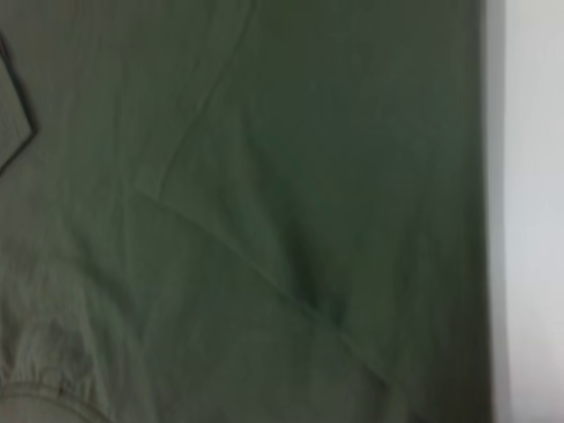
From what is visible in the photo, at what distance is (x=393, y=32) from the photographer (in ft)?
0.720

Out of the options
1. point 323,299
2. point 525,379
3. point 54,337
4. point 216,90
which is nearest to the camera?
point 525,379

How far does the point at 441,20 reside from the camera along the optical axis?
0.209 m

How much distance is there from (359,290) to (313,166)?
5.7 centimetres

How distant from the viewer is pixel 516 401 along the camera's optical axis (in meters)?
0.184

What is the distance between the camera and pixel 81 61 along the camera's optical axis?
325mm

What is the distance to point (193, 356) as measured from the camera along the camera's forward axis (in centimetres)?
26.0

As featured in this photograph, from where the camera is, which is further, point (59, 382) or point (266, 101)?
point (59, 382)

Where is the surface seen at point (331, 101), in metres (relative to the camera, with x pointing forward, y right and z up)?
(0.232, 0.019, 0.048)

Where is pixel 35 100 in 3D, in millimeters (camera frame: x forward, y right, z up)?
(347, -162, 72)

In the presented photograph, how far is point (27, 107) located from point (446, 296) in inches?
11.46

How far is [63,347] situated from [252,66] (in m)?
0.193

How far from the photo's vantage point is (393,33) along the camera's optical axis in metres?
0.219

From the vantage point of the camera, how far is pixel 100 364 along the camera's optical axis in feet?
0.959

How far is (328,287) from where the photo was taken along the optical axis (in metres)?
0.225

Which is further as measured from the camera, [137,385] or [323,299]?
[137,385]

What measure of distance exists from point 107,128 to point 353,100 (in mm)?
154

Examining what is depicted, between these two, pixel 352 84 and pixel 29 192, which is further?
pixel 29 192

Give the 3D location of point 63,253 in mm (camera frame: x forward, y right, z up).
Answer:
(318, -132, -24)

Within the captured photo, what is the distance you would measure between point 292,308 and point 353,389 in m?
0.042

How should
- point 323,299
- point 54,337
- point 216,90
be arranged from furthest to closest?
point 54,337
point 216,90
point 323,299

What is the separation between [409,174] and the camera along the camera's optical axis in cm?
21.1

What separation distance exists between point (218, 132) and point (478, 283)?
14.1cm
